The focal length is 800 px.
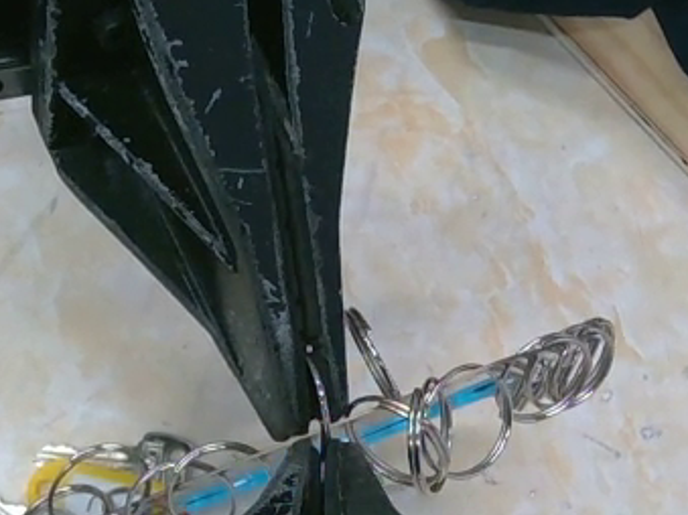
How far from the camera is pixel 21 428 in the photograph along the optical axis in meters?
0.264

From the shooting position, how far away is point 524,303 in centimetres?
33.9

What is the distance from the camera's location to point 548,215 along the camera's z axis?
14.18 inches

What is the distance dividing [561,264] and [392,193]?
0.268ft

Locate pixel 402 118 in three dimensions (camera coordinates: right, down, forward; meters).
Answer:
(0.026, -0.060, 0.358)

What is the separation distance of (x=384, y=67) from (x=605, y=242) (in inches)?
5.00

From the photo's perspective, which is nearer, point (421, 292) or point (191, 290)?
point (191, 290)

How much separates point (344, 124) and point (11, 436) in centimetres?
18.5

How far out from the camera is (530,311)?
339 mm

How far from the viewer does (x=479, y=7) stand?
0.369 m

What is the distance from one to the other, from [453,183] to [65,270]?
6.50 inches

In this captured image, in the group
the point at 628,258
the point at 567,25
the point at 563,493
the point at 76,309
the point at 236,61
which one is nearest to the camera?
the point at 236,61

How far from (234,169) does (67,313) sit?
0.177 metres

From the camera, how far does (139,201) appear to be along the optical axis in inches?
6.55

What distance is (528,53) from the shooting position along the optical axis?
393 millimetres

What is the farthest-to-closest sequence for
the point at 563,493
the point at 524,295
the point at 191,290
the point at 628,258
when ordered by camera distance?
the point at 628,258 > the point at 524,295 > the point at 563,493 > the point at 191,290

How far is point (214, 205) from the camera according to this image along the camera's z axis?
0.477 ft

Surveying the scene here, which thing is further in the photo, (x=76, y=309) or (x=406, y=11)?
(x=406, y=11)

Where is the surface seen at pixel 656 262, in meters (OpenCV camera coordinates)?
(0.145, 0.003, 0.368)

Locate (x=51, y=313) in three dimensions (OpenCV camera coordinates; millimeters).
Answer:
(-104, 20, 282)

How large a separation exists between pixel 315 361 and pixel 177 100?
0.054 meters

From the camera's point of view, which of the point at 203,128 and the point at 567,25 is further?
the point at 567,25

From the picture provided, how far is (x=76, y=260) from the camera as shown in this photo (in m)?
0.292
